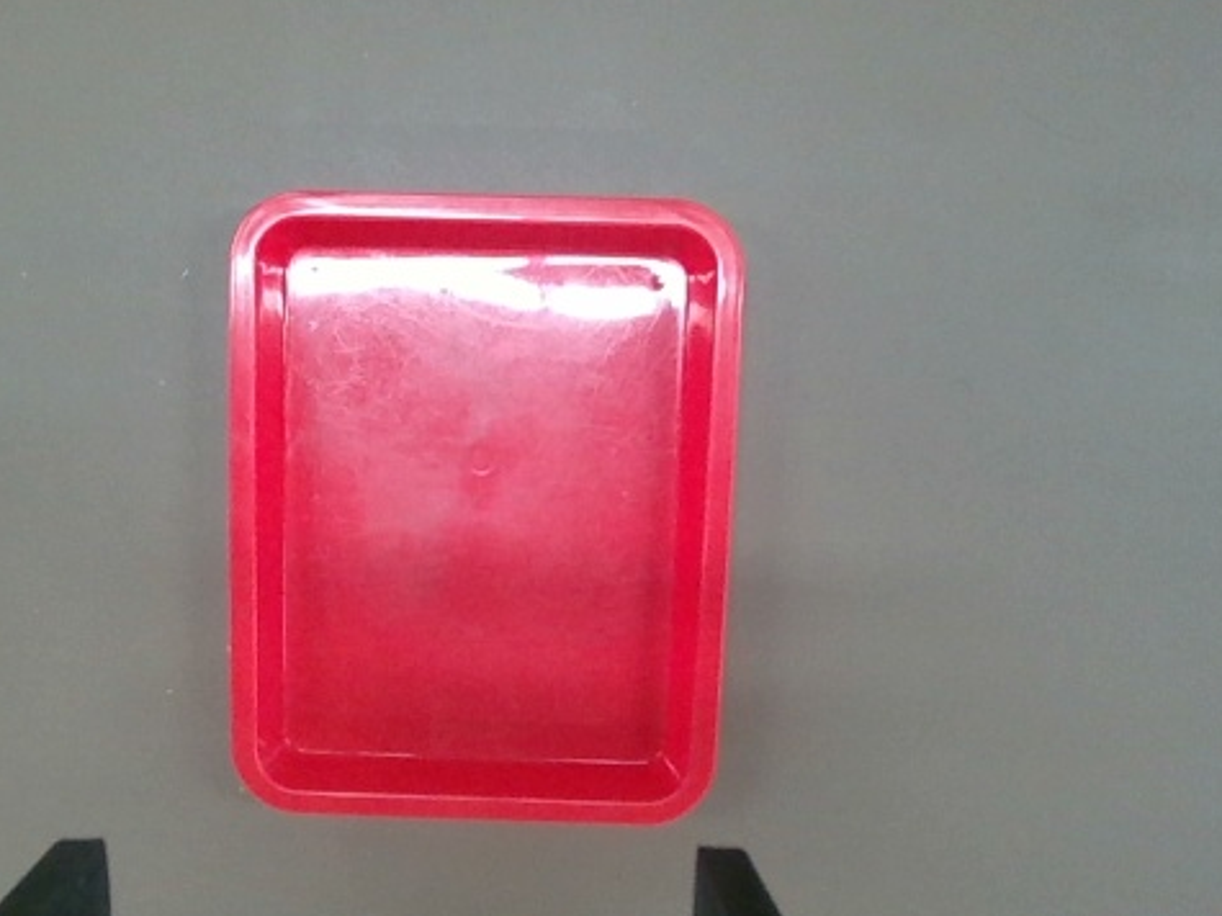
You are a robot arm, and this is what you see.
Set the gripper width for the plain red tray at pixel (484,387): how wide is it?
(a) 15.6cm (b) 9.4cm (c) 26.1cm
(c) 26.1cm
how far away is the plain red tray at pixel (484,387) from the camera in this shot
(a) 54.3cm (b) 13.4cm (c) 27.0cm
(a) 54.3cm
